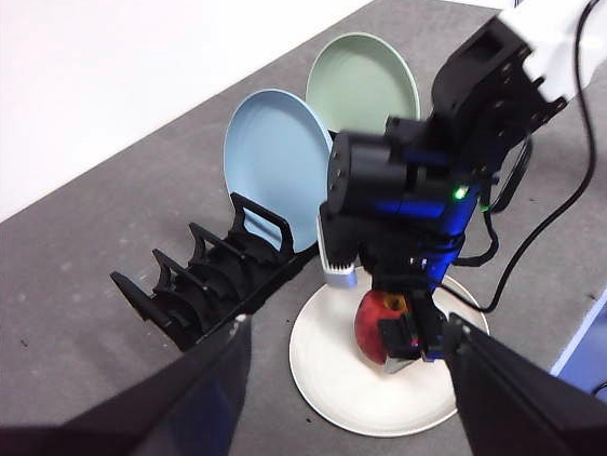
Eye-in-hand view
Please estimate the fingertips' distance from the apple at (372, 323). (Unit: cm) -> 33.5 centimeters.
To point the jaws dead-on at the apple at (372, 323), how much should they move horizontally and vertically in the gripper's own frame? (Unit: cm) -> Right by 2.2 centimeters; down by 17.1 centimeters.
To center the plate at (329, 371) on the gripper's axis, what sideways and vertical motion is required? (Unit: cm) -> Left by 1.9 centimeters; down by 23.8 centimeters.
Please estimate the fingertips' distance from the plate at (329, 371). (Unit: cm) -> 38.9 centimeters.
